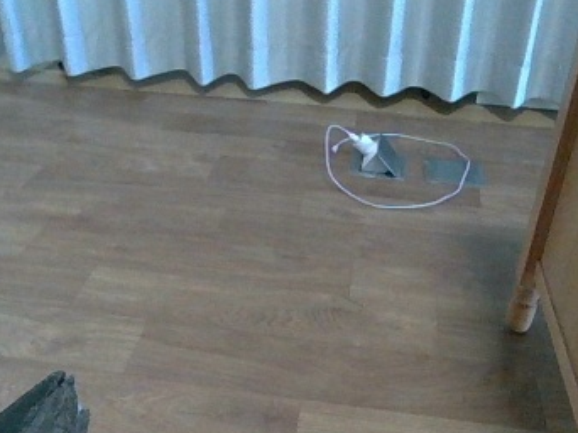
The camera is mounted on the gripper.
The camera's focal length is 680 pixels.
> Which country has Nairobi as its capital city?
Nairobi is the capital city of Kenya.
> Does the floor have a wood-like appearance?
Yes, the floor has a wood-like appearance.
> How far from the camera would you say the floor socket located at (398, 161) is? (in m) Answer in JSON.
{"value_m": 1.52}
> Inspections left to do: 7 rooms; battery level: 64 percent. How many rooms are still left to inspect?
There are 7 rooms still left to inspect.
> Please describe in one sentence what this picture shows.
The picture shows a wood-patterned floor with a pale curtain hanging at the back, a white cable plugged in at a floor outlet, part of a wooden piece of furniture on the right, and a dark object in the lower left corner.
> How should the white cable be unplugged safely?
One should grip the plug itself and pull it out gently rather than tugging on the cable.
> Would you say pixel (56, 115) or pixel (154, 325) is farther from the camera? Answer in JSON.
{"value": "pixel (56, 115)"}
